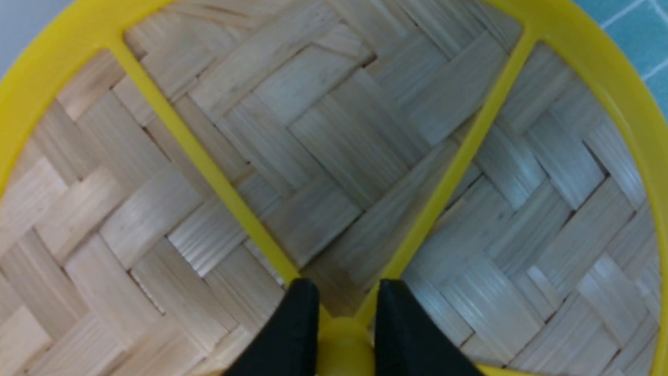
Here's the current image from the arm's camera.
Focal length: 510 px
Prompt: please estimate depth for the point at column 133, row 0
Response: 139 millimeters

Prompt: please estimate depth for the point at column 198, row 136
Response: 137 millimeters

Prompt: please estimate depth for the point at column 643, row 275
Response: 146 millimeters

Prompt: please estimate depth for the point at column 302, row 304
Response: 101 millimeters

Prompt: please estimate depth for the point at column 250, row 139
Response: 137 millimeters

